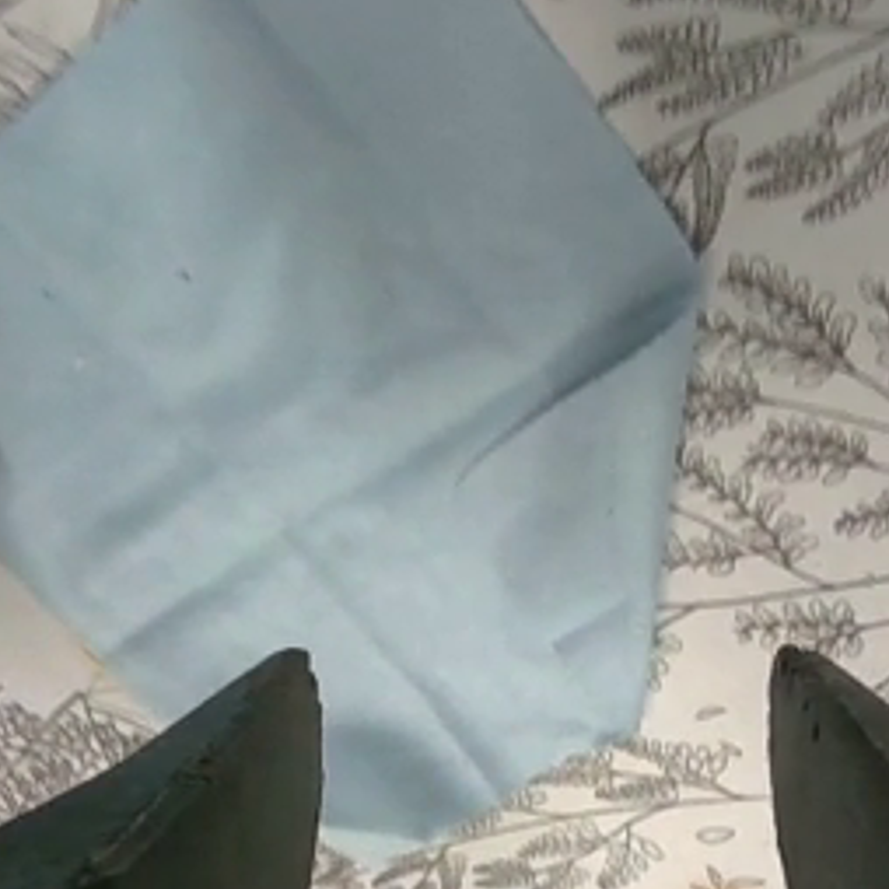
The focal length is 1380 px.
What's the depth of the light blue cloth in this frame? ~20.5 cm.
Planning a pinch grasp on the light blue cloth: how wide is it? ~12.0 cm.
